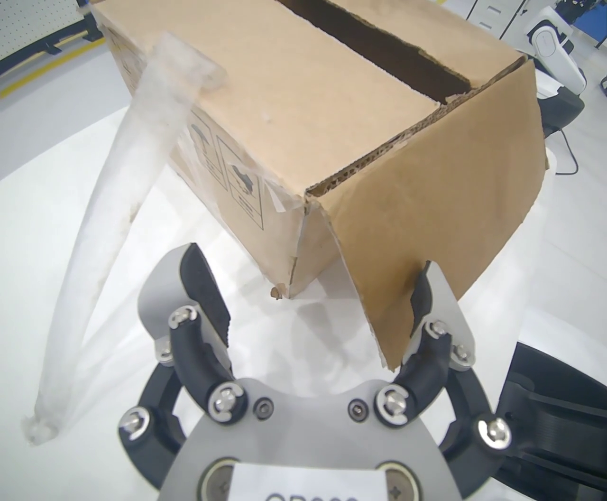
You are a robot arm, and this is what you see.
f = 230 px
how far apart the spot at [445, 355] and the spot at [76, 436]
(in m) 0.278
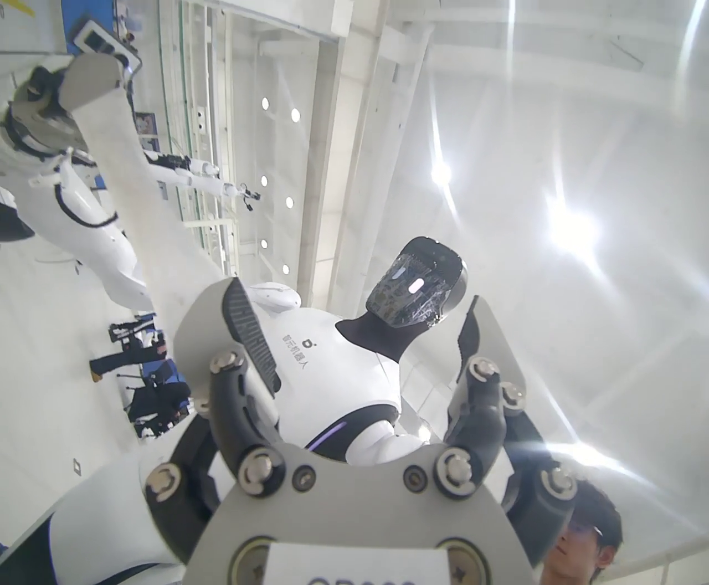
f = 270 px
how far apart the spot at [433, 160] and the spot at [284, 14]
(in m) 4.034
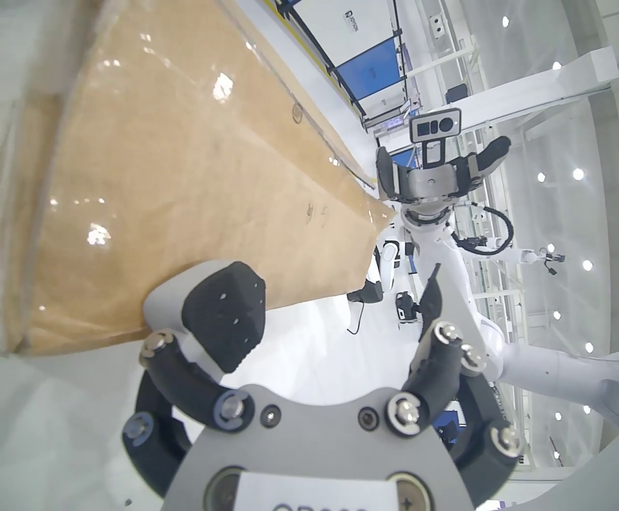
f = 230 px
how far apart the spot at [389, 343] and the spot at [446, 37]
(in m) 6.858
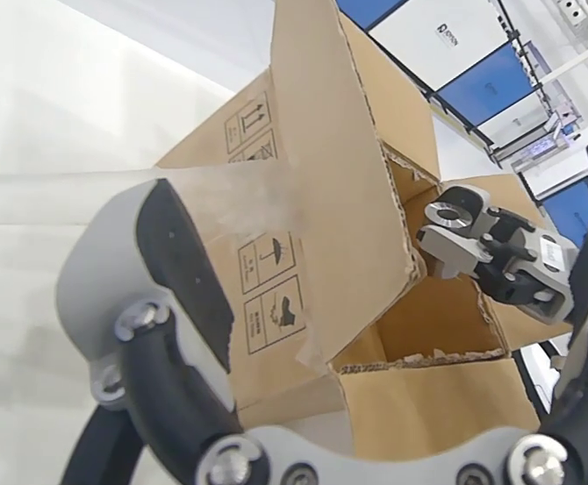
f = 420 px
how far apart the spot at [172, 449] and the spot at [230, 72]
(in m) 1.822
